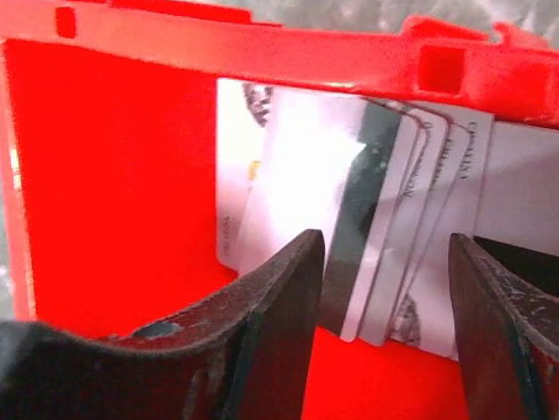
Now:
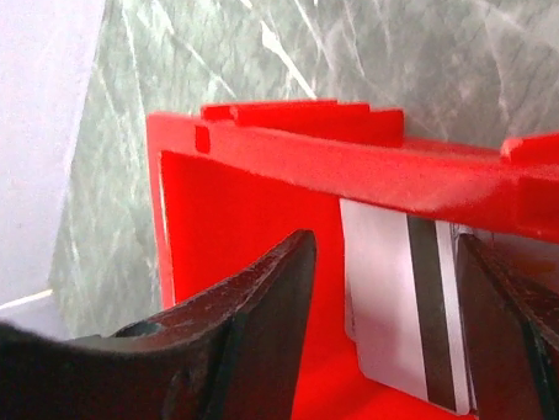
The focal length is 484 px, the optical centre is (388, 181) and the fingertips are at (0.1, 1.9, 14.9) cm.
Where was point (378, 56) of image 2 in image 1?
out of view
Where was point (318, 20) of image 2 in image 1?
out of view
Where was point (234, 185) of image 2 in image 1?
[105, 74]
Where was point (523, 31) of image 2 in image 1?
out of view
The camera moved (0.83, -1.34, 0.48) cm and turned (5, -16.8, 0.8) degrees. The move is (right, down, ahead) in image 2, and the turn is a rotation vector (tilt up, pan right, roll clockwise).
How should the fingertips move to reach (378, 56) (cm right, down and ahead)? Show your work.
Match in image 1: out of view, so can't triangulate
Depth by eye ≈ 18.1 cm
Right of the camera = (x - centre x) * depth / focal length = (378 - 388) * 18.1 / 484 = -0.4 cm
Down from the camera = (y - centre y) * depth / focal length = (56 - 181) * 18.1 / 484 = -4.7 cm
From the fingertips = (right, down, depth) - fingertips = (-0.4, -4.7, 18.1) - (0.1, 1.9, 14.9) = (-0.5, -6.6, 3.2) cm
Is that point where the fingertips would close? no
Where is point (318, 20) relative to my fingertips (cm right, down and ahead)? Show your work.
Match in image 1: out of view, so can't triangulate
Depth by eye ≈ 20.0 cm
Right of the camera = (x - centre x) * depth / focal length = (318 - 388) * 20.0 / 484 = -2.9 cm
Down from the camera = (y - centre y) * depth / focal length = (20 - 181) * 20.0 / 484 = -6.7 cm
From the fingertips = (right, down, depth) - fingertips = (-2.9, -6.7, 20.0) - (0.1, 1.9, 14.9) = (-3.0, -8.6, 5.1) cm
Is that point where the fingertips would close? no
